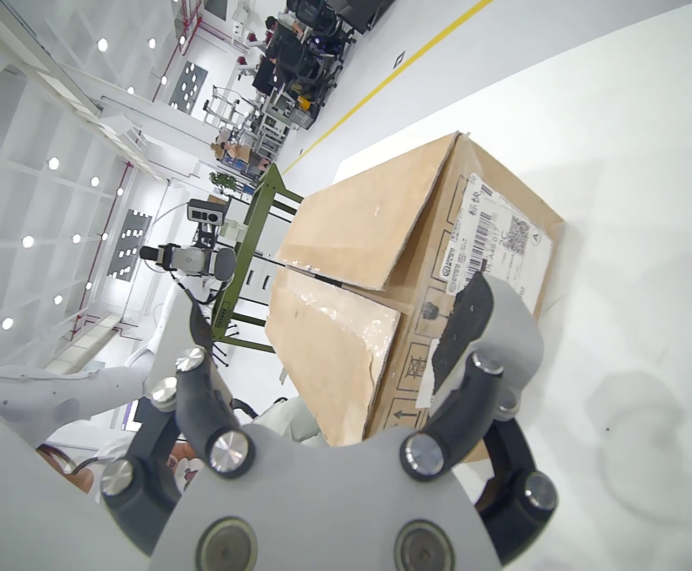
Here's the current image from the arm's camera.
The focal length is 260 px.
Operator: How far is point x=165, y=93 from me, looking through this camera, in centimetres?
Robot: Depth: 558.9 cm.
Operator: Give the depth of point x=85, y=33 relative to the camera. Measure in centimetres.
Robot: About 369.4 cm from the camera.
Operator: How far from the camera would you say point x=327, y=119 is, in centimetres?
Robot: Looks like 331.4 cm.
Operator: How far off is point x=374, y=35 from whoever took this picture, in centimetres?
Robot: The camera is 276.1 cm from point x=374, y=35.
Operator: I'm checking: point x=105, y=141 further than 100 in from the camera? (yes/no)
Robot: yes
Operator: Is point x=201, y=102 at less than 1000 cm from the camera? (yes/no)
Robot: yes
